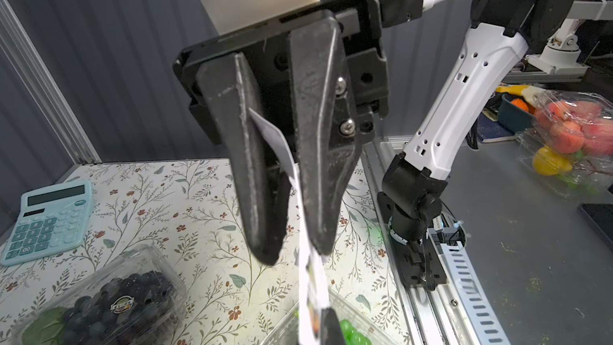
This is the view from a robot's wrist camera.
[request] Are my fingertips within 0.33 inches of the white sticker sheet at pixel (x=315, y=304)?
[reply] Nope
